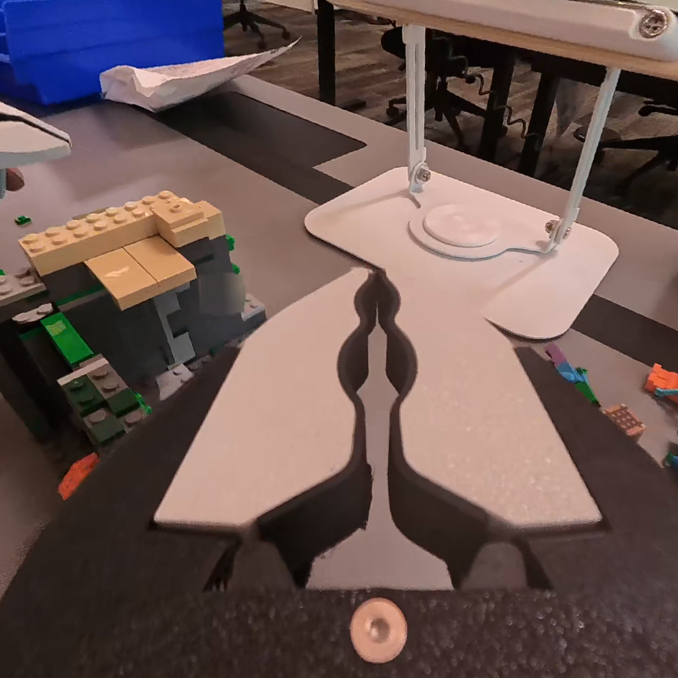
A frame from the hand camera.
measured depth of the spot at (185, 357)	26.8 centimetres
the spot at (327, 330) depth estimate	10.1 centimetres
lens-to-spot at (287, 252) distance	36.0 centimetres
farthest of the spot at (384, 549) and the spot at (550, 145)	the spot at (550, 145)
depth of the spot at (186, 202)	21.3 centimetres
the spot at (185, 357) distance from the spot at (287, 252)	12.8 centimetres
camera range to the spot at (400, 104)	259.9 centimetres
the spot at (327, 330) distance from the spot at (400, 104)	287.8 centimetres
